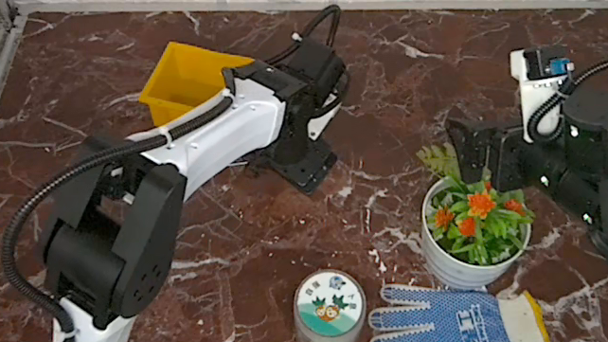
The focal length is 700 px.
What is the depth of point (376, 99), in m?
1.114
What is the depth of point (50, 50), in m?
1.180
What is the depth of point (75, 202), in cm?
55.2
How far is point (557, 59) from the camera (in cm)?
65.9
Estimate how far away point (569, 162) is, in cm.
60.7
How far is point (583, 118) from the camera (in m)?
0.575
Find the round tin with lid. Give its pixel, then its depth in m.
(330, 303), 0.811 m
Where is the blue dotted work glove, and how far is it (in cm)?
(442, 333), 87.4 cm
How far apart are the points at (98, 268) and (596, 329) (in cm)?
65.2
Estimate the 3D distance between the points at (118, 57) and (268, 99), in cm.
55.1
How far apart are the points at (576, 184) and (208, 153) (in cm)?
32.9
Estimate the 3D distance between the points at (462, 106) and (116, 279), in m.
0.699
